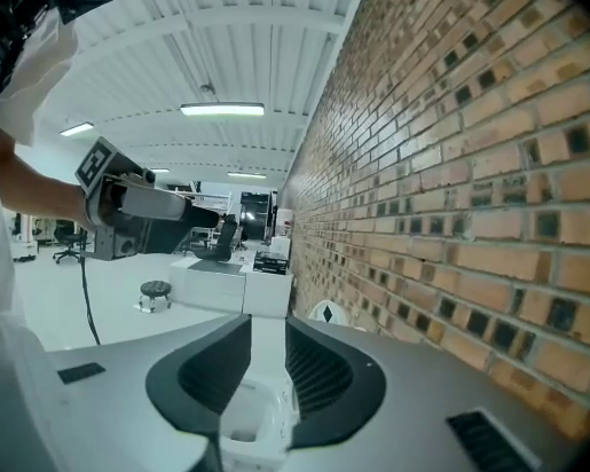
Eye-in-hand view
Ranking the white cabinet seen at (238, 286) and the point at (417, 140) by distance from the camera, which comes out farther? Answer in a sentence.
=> In this photo, of the white cabinet seen at (238, 286) and the point at (417, 140), the more distant one is the white cabinet seen at (238, 286).
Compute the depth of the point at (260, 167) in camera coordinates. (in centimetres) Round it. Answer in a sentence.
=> The camera is separated from the point at (260, 167) by 492 cm.
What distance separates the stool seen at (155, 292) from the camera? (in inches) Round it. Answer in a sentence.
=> The stool seen at (155, 292) has a depth from the camera of 53 in.
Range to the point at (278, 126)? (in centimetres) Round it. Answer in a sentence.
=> The point at (278, 126) has a depth from the camera of 297 cm.
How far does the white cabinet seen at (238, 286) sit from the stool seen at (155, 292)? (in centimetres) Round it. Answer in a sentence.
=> As the crow flies, the stool seen at (155, 292) to the white cabinet seen at (238, 286) is 88 cm.
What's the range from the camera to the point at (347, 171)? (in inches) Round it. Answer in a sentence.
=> The range from the camera to the point at (347, 171) is 37 in.
